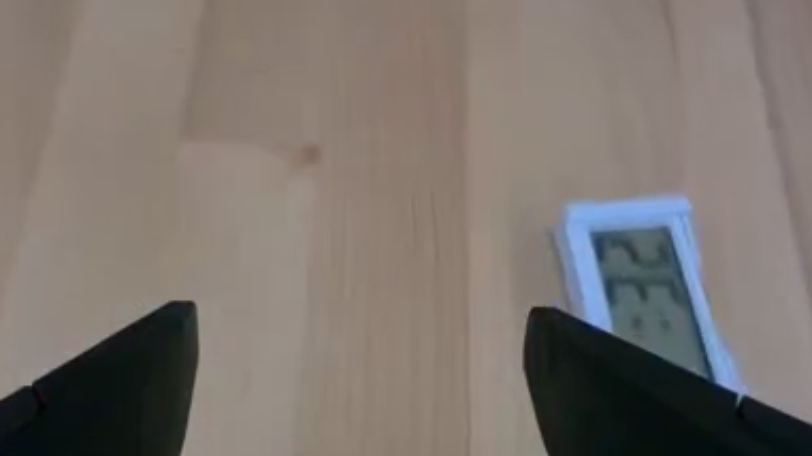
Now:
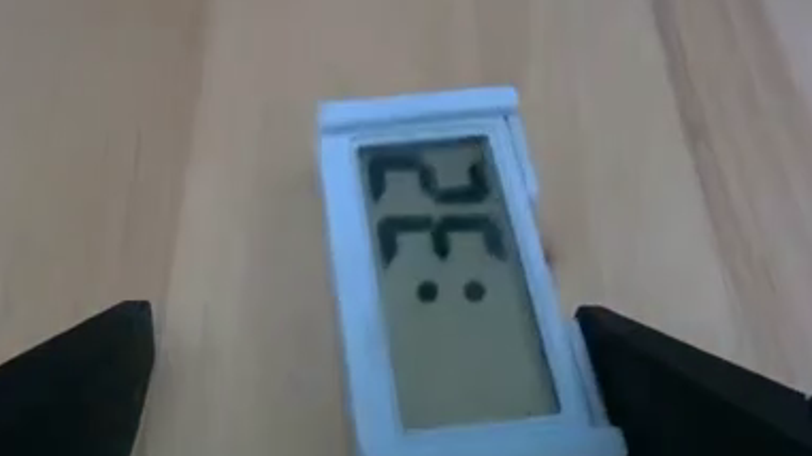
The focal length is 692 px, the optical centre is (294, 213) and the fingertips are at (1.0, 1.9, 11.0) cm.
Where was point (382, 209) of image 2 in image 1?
[607, 271]
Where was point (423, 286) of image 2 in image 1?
[634, 320]
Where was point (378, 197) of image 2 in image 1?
[604, 263]
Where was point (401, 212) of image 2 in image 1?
[619, 273]
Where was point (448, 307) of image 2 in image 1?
[650, 333]
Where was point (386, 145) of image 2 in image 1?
[607, 232]
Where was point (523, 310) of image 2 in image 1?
[695, 336]
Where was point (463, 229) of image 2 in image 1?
[656, 285]
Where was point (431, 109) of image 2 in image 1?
[634, 210]
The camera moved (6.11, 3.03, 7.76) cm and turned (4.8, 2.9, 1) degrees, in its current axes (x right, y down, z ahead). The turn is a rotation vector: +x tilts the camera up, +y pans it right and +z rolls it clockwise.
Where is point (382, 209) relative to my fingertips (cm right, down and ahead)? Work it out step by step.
Match in image 1: (607, 271)
Lens distortion: small
With the camera's turn undone = (607, 271) rotated by (-4.8, -2.9, -1) degrees = (570, 323)
Parallax in x = 570 - 382 = 188 px
Pixels from centre = 570 - 294 = 276 px
Depth = (focal length * move right - pixels from centre * move ahead) / parallax = (692 * 6.11 - 276 * 7.76) / 188 = (4228.12 - 2141.76) / 188 = 2086.36 / 188 = 11.1 cm
Right of the camera = (x - centre x) * depth / focal length = (382 - 294) * 11.1 / 692 = 1.4 cm
Down from the camera = (y - centre y) * depth / focal length = (209 - 213) * 11.1 / 692 = -0.1 cm
Offset = (right, down, depth) - fingertips = (1.4, -0.1, 11.1) - (1.0, 1.9, 11.0) = (0.4, -2.0, 0.1) cm
Between the fingers? maybe
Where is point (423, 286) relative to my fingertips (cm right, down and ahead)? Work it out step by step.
Match in image 1: (634, 320)
Lens distortion: small
With the camera's turn undone = (634, 320) rotated by (-4.8, -2.9, -1) degrees = (599, 371)
Parallax in x = 599 - 423 = 176 px
Pixels from centre = 599 - 294 = 305 px
Depth = (focal length * move right - pixels from centre * move ahead) / parallax = (692 * 6.11 - 305 * 7.76) / 176 = (4228.12 - 2366.8) / 176 = 1861.32 / 176 = 10.6 cm
Right of the camera = (x - centre x) * depth / focal length = (423 - 294) * 10.6 / 692 = 2.0 cm
Down from the camera = (y - centre y) * depth / focal length = (286 - 213) * 10.6 / 692 = 1.1 cm
Offset = (right, down, depth) - fingertips = (2.0, 1.1, 10.6) - (1.0, 1.9, 11.0) = (1.0, -0.8, -0.4) cm
Between the fingers? yes
